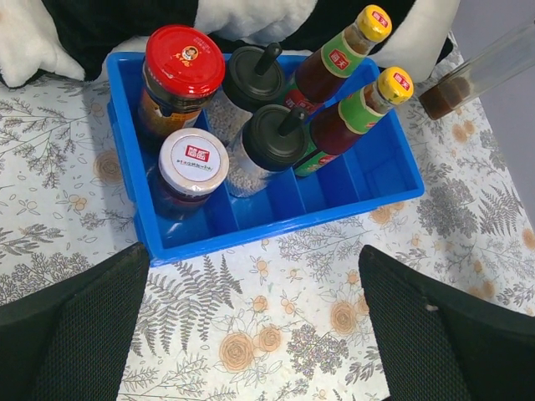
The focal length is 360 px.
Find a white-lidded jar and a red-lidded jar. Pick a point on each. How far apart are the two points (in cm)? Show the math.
White-lidded jar: at (192, 162), depth ≈ 31.2 cm
Red-lidded jar: at (183, 66), depth ≈ 28.7 cm
Gap across the image ≈ 7.4 cm
Depth gap = 31.2 - 28.7 = 2.5 cm
Total distance = √(gap across the image² + depth gap²) = √(7.4² + 2.5²) = 7.8 cm
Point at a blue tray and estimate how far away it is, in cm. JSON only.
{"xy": [369, 179], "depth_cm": 51.9}
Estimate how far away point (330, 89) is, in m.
0.394
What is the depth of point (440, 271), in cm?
54.8
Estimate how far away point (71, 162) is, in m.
0.366
